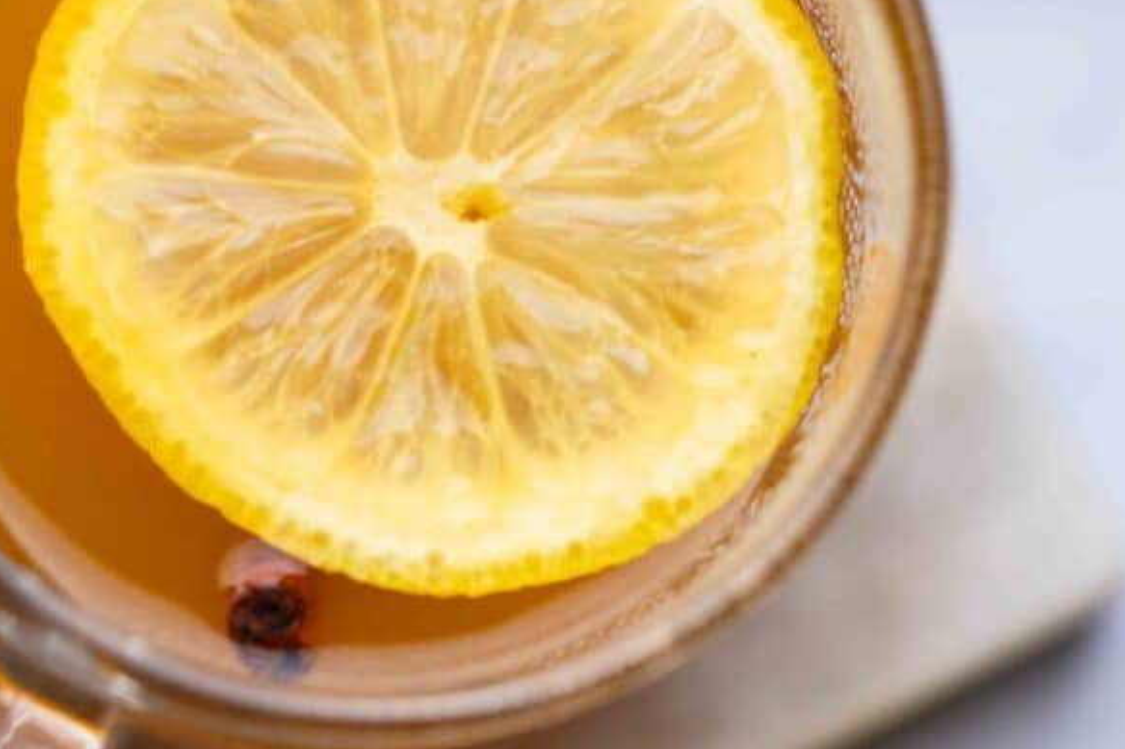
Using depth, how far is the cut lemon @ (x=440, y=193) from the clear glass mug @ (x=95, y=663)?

4.3 cm

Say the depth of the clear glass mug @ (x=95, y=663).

29.7 cm

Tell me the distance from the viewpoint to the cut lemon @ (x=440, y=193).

30.9 cm

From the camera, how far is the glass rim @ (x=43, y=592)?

29.7 cm

